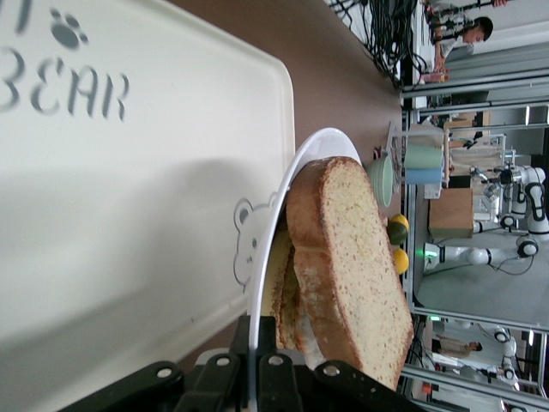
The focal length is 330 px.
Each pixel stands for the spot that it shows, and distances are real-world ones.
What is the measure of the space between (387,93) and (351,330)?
998 millimetres

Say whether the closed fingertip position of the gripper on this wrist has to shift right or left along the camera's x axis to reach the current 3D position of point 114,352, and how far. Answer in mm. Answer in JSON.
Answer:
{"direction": "left", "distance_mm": 97}

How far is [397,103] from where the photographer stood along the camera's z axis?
1.206 metres

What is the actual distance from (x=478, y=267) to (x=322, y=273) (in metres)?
2.776

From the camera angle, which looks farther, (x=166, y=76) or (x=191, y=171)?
(x=191, y=171)

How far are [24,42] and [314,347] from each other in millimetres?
216

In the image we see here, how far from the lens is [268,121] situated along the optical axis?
385 millimetres

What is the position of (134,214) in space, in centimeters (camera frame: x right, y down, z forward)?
(-9.8, 0.3, 22.7)

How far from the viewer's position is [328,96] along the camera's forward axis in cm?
56.6

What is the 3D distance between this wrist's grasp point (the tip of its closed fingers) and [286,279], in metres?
0.033

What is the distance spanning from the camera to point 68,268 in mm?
189

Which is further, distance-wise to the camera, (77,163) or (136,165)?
(136,165)

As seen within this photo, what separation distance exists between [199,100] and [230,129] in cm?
4.7

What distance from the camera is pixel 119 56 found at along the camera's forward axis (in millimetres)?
214

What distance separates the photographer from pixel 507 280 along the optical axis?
229.9cm

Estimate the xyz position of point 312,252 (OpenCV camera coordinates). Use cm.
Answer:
(1.8, 2.1, 16.6)

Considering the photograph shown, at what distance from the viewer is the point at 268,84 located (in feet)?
1.256

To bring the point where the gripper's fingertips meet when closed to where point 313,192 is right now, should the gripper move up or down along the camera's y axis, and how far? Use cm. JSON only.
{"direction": "up", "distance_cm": 7.1}

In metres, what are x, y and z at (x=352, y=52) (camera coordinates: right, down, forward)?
(0.157, -0.327, 0.688)

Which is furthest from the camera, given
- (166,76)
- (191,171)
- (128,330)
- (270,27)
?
(270,27)

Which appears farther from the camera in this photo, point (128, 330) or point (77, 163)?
point (128, 330)

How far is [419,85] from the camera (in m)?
1.239

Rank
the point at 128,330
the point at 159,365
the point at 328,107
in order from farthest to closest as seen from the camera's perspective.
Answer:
the point at 328,107 → the point at 128,330 → the point at 159,365

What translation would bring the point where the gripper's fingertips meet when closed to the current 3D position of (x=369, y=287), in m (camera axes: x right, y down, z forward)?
(0.065, -0.016, 0.033)

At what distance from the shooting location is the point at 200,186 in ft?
0.937

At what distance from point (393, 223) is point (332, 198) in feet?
2.760

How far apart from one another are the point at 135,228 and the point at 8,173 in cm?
8.1
